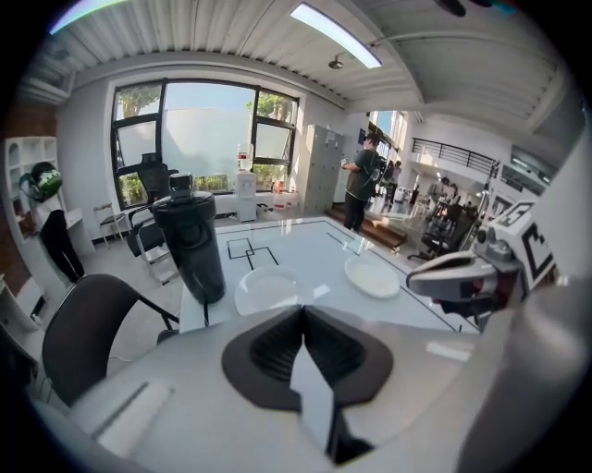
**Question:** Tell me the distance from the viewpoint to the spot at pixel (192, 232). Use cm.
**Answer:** 14.8 centimeters

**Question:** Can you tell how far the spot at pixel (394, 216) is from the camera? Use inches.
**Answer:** 123.8 inches

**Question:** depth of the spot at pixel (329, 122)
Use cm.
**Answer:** 265.4 centimeters

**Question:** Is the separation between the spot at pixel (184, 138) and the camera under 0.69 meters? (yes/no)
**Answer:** No

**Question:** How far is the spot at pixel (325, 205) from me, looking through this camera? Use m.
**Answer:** 3.170 meters

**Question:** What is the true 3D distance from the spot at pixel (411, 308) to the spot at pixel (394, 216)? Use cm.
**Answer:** 366.7 centimeters

